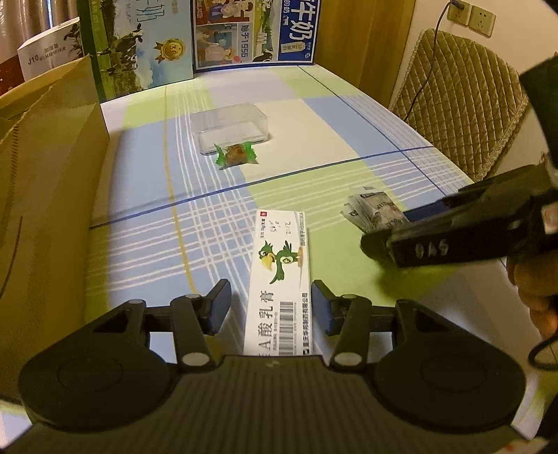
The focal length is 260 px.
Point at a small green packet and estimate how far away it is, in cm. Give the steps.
Location: (241, 153)
Edges: (217, 157), (255, 153)
Span in the image = sqrt((255 - 217)**2 + (157 - 153)**2) = 38 px
Real span ~ 4.3 cm
Distance = focal length * real span / span in the image = 260 * 4.3 / 38 = 29.4 cm
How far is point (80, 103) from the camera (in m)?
0.19
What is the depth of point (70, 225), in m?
0.17
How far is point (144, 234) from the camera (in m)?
0.21
